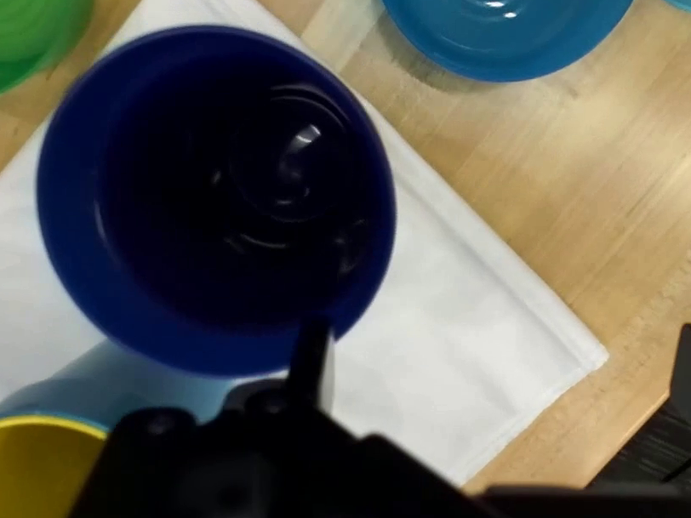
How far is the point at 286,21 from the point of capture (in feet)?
1.043

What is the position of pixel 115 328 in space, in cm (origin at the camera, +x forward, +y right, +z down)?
(16.5, -5.9, 1.8)

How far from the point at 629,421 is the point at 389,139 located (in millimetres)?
220

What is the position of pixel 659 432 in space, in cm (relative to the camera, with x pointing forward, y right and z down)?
(140.1, 73.8, 40.8)

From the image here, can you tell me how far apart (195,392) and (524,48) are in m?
0.224

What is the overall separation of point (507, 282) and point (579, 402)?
0.293 feet

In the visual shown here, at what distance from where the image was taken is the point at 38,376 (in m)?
0.369

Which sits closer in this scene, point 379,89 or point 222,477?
point 222,477

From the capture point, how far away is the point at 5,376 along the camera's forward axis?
0.365 metres

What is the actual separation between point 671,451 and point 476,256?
1.358 m

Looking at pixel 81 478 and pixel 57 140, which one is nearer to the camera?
pixel 57 140

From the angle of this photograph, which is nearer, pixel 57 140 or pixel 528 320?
pixel 57 140

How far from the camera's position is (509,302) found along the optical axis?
34.2 centimetres

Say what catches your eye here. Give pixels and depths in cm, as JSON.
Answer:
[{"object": "yellow cup", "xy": [19, 488], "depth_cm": 25.1}, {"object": "desk", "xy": [573, 156], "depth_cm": 32.4}, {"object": "dark blue cup", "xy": [214, 122], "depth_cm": 26.8}, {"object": "white cloth", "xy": [461, 337], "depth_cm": 34.9}, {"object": "blue bowl", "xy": [504, 30], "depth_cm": 31.0}]

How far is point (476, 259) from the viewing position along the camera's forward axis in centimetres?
33.9

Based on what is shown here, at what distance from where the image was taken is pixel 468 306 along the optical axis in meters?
0.345

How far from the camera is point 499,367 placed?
13.79 inches

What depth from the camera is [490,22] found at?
0.311 metres
